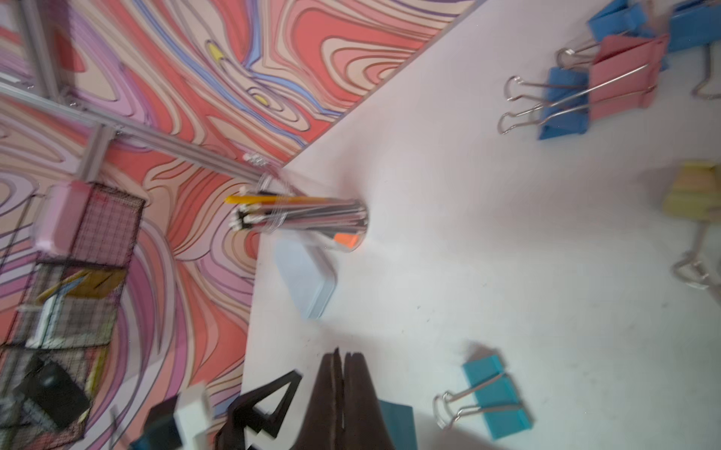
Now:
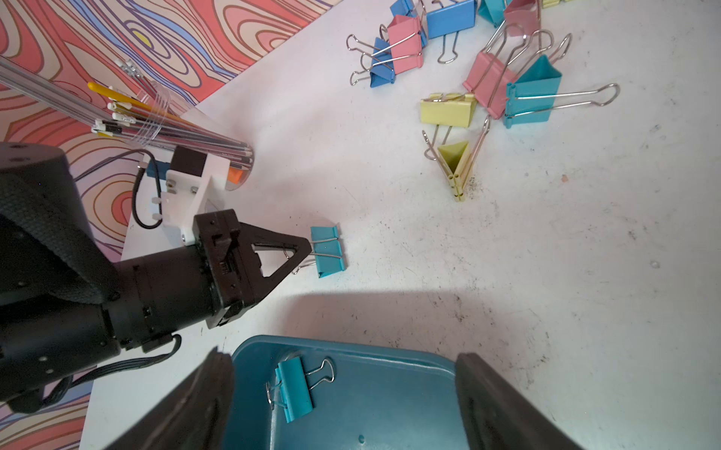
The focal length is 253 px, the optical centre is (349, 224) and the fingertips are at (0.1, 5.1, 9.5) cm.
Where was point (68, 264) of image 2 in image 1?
out of view
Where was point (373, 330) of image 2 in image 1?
out of view
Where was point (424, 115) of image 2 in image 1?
[674, 204]
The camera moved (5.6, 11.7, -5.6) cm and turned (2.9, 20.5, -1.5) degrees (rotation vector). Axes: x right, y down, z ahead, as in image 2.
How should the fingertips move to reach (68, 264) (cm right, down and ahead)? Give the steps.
Same point in image 1: out of view, so can't triangulate
Depth ≈ 13.7 cm
Right of the camera ≈ -15.3 cm
Down from the camera ≈ 2.0 cm
Offset = (right, down, depth) - fingertips = (-15.3, 2.0, 13.7) - (0.1, 5.1, 9.5) = (-15.4, -3.1, 4.2) cm
Is that point where the fingertips would close? no
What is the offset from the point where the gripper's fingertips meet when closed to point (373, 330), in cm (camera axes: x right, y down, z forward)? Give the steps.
Same point in image 1: out of view, so can't triangulate
Depth ≈ 25.7 cm
Right of the camera ≈ 2.4 cm
Down from the camera ≈ 10.1 cm
Offset = (right, down, depth) - fingertips = (2.4, 10.1, 25.7) - (0.1, 5.1, 9.5) = (2.3, 5.0, 16.2) cm
Is that point where the fingertips would close? no
